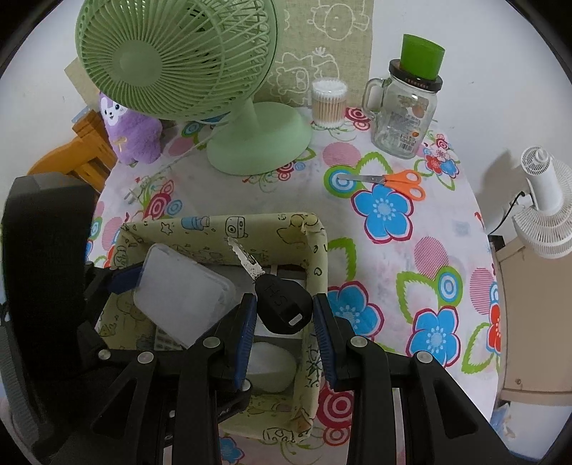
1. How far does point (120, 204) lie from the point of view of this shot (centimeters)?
Close to 32.0 centimeters.
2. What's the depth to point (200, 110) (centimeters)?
About 18.0 centimeters from the camera.
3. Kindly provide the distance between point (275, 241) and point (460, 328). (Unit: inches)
9.4 inches
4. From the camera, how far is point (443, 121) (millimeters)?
Somewhere near 328 millimeters.
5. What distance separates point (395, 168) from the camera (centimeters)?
I'd say 27.6 centimeters.
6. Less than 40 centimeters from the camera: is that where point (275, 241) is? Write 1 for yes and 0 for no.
1
